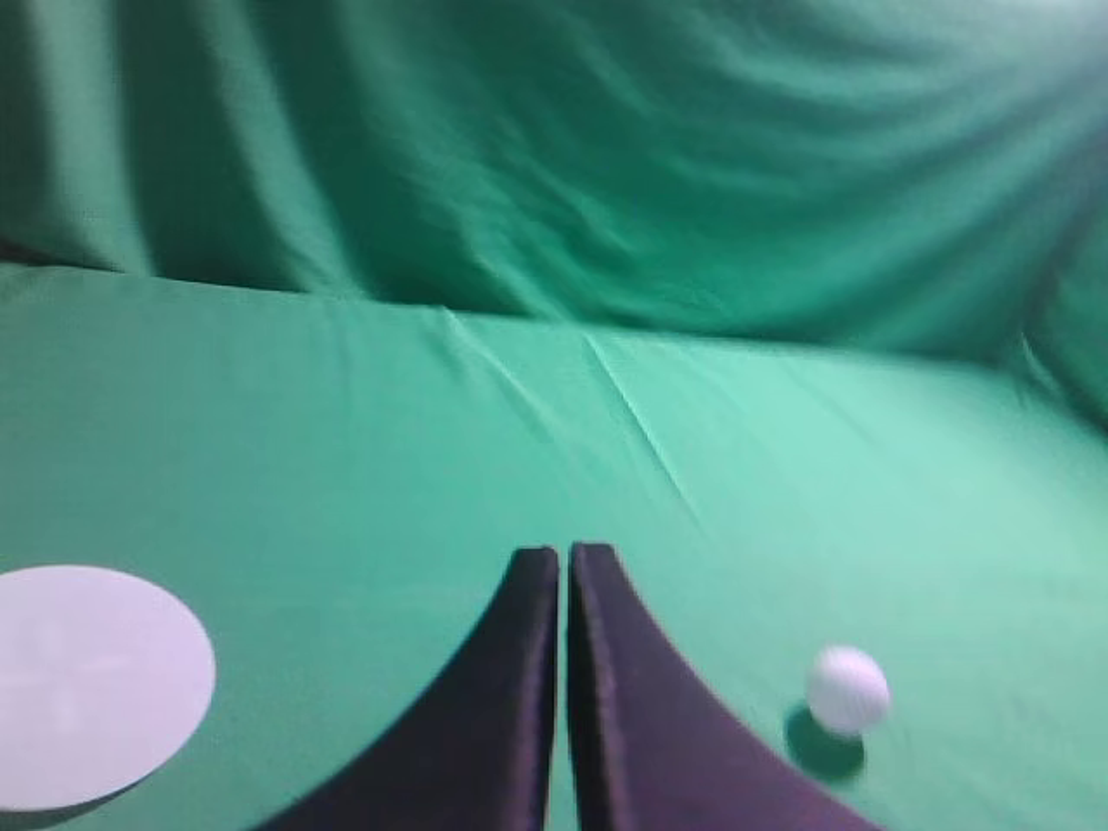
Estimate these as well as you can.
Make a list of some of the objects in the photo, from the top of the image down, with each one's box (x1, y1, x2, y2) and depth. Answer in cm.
1. white round plate: [0, 566, 216, 812], 35.3 cm
2. white ball: [807, 646, 892, 738], 40.8 cm

